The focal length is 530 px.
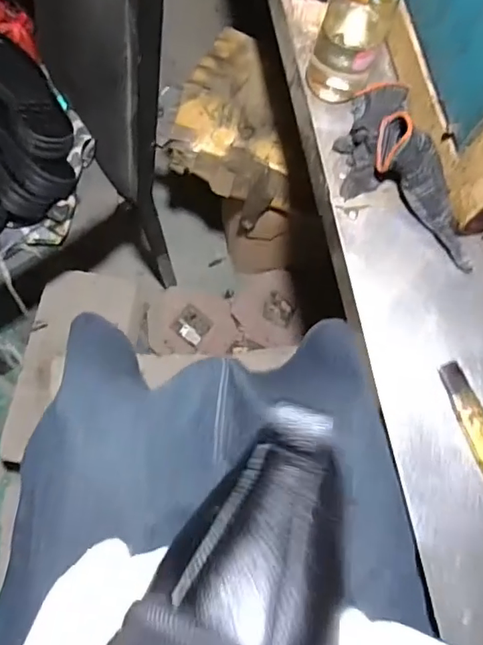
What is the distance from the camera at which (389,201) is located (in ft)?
2.041

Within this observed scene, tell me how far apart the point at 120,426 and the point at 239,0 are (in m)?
1.644

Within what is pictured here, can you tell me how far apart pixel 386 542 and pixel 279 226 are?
2.493ft

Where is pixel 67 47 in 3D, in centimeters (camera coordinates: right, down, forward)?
(-26.0, -41.1, 74.3)

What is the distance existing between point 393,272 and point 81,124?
0.569m

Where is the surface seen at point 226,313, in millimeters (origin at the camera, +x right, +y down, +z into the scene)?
(-38, -25, 1245)

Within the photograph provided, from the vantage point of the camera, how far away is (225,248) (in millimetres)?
1343

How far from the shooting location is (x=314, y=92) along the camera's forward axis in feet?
2.158

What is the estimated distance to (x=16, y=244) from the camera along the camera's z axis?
0.827 m

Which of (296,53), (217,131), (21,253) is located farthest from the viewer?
(217,131)

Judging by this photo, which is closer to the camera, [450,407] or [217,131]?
[450,407]

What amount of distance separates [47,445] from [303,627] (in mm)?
255

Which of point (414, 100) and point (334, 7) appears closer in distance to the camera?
point (334, 7)

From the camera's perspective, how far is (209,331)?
1235 millimetres

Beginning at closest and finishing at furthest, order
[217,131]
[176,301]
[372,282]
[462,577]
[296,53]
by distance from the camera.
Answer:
1. [462,577]
2. [372,282]
3. [296,53]
4. [217,131]
5. [176,301]

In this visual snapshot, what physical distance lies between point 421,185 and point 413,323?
15.3cm

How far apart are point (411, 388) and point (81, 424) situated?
34.3cm

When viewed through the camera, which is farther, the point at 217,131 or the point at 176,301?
the point at 176,301

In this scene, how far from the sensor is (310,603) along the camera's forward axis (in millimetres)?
201

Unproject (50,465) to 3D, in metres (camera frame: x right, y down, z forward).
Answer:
(-0.138, 0.101, 0.379)

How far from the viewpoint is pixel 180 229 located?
133.3 cm

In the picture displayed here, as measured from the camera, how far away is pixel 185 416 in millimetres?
414

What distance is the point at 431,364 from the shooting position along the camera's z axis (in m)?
0.574
